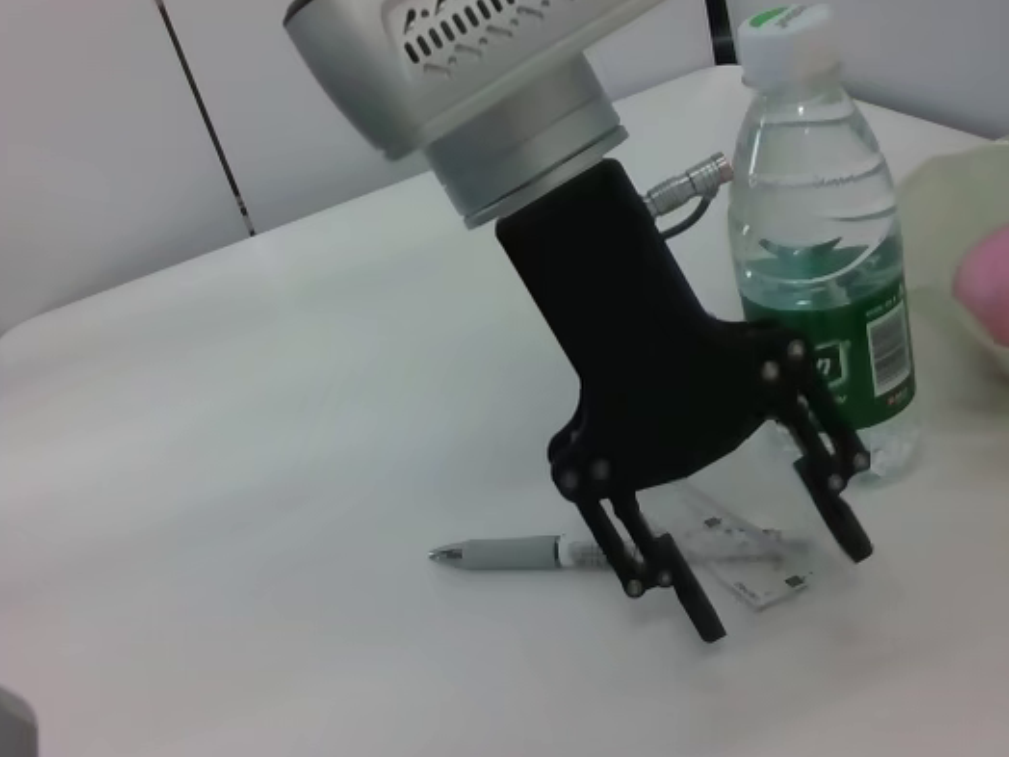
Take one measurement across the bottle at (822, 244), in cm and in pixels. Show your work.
True size: about 5.8 cm
Endpoints: (732, 253), (900, 237)
Size in pixels = sqrt((900 - 732)^2 + (253 - 237)^2) = 169 px
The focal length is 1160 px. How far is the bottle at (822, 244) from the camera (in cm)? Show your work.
Distance from the camera = focal length * true size / size in pixels = 1160 * 5.8 / 169 = 39.8 cm
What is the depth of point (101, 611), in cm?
50.4
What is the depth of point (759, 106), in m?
0.405
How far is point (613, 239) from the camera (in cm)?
32.3
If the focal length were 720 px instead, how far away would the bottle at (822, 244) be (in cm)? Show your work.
Distance from the camera = focal length * true size / size in pixels = 720 * 5.8 / 169 = 24.7 cm
